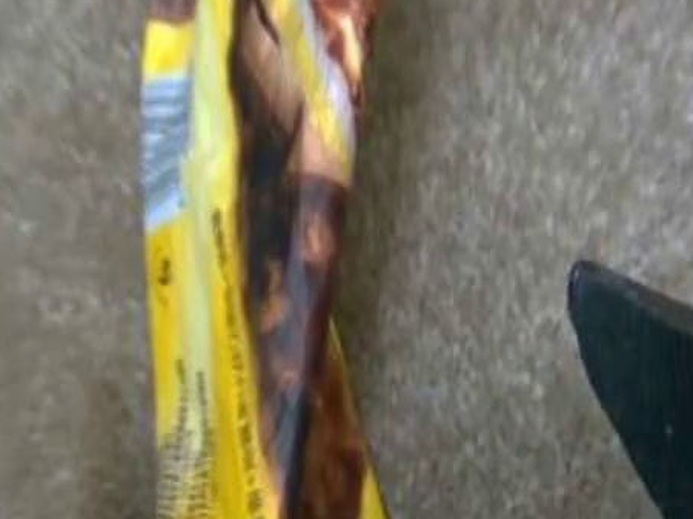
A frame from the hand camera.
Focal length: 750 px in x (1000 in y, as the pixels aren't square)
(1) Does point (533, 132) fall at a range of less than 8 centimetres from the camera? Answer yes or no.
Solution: no
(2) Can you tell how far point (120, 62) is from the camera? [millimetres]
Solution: approximately 179 millimetres
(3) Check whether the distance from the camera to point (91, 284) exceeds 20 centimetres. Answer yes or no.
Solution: no
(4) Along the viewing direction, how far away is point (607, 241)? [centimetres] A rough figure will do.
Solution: approximately 19 centimetres
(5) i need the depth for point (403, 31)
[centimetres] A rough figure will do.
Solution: approximately 19 centimetres
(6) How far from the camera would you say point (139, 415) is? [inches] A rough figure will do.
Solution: approximately 7 inches
